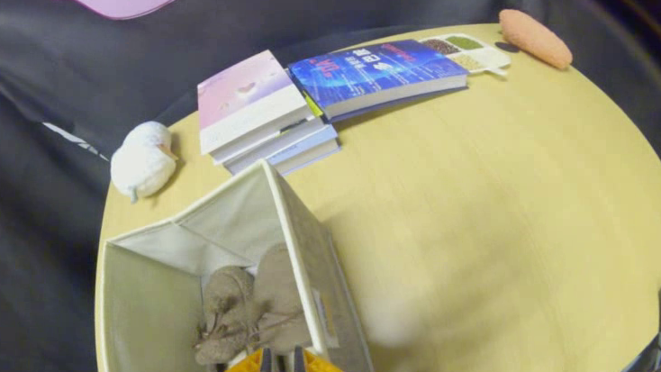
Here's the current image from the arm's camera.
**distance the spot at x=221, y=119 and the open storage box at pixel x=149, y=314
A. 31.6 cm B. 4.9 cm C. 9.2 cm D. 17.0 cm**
A

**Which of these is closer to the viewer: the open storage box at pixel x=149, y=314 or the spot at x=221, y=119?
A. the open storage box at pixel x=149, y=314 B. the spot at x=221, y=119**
A

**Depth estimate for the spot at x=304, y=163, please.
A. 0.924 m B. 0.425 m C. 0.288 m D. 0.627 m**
B

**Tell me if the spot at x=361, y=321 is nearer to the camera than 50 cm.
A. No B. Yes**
B

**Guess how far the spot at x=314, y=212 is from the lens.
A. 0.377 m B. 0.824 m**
A

